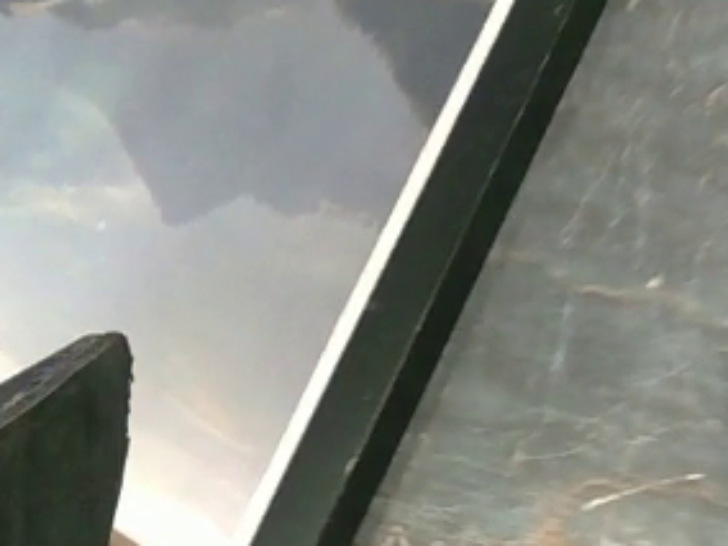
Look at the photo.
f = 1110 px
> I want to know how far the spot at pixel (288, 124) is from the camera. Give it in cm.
39.5cm
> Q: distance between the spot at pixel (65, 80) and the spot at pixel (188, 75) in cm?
6.1cm
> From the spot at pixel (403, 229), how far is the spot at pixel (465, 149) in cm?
3.2cm
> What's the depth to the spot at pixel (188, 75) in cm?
42.6cm
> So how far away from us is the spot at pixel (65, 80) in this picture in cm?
45.5cm
